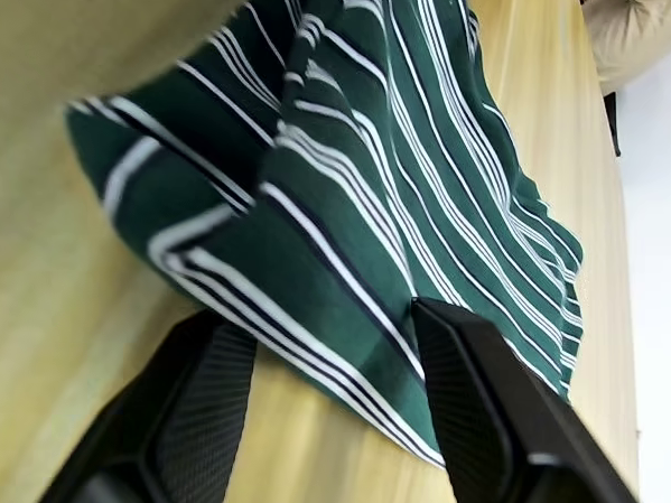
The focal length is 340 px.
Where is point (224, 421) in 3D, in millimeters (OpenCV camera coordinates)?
(-24, 37, 71)

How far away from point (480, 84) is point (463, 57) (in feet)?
0.09

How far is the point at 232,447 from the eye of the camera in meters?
0.07

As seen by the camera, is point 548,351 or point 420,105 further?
point 548,351

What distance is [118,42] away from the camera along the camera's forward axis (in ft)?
0.28

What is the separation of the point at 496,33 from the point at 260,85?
0.940 feet

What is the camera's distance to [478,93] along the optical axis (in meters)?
0.20

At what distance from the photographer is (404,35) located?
0.498ft

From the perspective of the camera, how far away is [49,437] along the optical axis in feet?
0.22

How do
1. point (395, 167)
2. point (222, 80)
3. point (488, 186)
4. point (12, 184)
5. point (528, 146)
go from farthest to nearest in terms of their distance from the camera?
point (528, 146) > point (488, 186) > point (395, 167) > point (222, 80) > point (12, 184)

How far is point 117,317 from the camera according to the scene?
78 millimetres

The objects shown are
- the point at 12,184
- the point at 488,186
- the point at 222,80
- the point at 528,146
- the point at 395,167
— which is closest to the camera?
the point at 12,184

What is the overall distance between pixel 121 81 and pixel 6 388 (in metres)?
0.07

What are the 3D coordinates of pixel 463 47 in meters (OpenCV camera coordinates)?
(0.069, -0.109, 0.190)

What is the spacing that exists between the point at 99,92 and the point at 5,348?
5.9cm

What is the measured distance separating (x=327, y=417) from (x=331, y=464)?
0.01 meters

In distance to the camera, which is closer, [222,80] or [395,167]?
[222,80]

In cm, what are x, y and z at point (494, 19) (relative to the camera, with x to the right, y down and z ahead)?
(13.2, -19.2, 29.5)

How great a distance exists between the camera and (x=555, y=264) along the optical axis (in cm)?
25.8

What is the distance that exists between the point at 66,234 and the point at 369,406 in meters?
0.10

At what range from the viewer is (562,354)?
24.8cm

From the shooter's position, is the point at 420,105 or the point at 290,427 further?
the point at 420,105

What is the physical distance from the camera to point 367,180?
92mm
